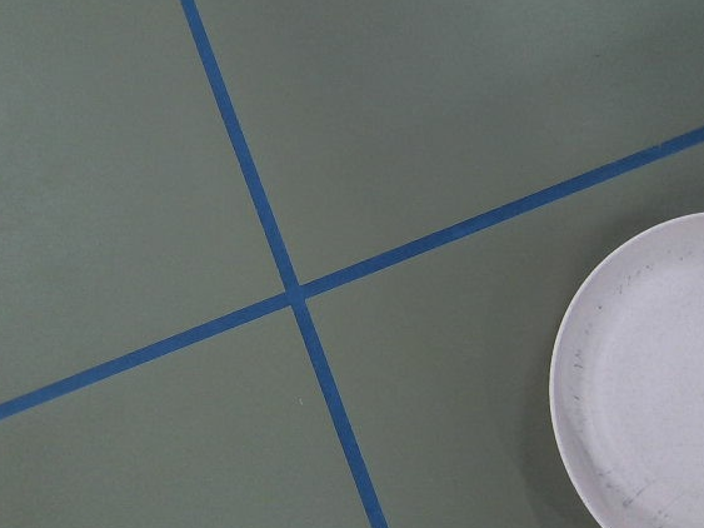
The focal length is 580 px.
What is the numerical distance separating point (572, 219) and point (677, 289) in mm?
78

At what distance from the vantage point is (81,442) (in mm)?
389

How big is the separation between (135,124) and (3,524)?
0.282 m

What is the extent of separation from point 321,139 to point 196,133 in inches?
3.50

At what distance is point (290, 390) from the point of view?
0.383 m

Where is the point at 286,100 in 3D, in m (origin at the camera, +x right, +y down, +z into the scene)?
(-0.046, -0.115, 0.410)

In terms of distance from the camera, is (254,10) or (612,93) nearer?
(612,93)

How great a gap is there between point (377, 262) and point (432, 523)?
0.169 m

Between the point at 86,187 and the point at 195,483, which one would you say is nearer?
the point at 195,483

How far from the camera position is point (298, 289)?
391 mm

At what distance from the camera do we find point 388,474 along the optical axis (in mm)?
371

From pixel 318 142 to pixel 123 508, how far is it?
274 millimetres

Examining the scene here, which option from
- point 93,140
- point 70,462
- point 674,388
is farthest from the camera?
point 93,140

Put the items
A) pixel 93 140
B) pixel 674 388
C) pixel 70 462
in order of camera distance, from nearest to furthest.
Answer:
pixel 674 388
pixel 70 462
pixel 93 140

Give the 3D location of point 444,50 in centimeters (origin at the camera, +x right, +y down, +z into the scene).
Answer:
(6.5, -15.0, 40.6)

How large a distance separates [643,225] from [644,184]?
0.028 m

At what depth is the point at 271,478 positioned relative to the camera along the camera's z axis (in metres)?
0.376

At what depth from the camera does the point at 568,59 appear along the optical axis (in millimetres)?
399

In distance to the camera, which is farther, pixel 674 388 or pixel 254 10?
pixel 254 10

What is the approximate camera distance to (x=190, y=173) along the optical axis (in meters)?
0.408

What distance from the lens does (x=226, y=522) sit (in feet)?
1.229

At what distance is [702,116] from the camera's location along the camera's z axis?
1.271 ft

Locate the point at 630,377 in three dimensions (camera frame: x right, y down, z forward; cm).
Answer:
(17.5, 7.1, 36.3)
